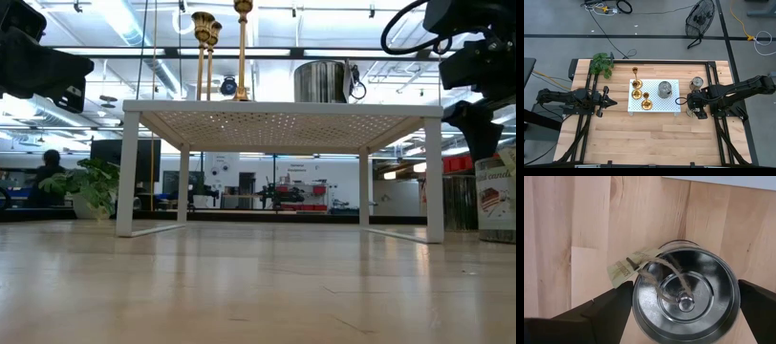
Input: How far apart are the fingertips and the lidded silver tin at (x=686, y=298)?
Output: The gap is 0.4 inches.
